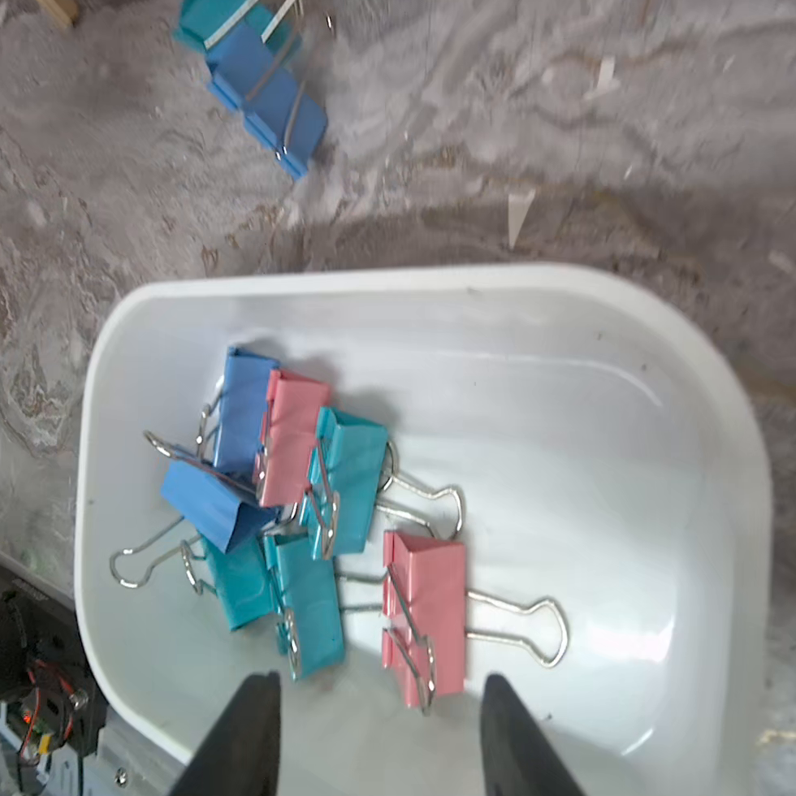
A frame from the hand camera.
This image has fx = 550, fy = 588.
Compare the pink binder clip at (300, 396) and the white storage box at (549, 393): which one is farther from the gripper's fingertips?
pink binder clip
Would shifting the teal binder clip at (354, 441) to the right be the way to align it with the stationary gripper? True or false?
True.
Moving the gripper 7.9 cm ahead, are its fingertips carried past the teal binder clip at (354, 441)? True or false?
False.
